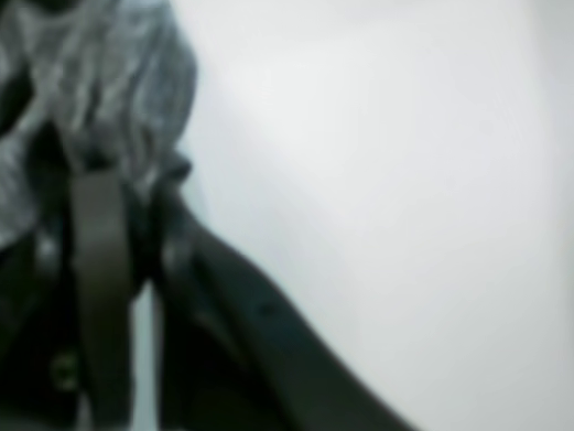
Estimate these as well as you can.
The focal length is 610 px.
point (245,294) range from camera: 0.084 m.
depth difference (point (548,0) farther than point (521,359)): 0.031 m.
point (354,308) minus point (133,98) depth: 0.044 m.
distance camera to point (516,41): 0.193 m.
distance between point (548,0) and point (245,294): 0.156 m.
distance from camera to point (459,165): 0.177 m.
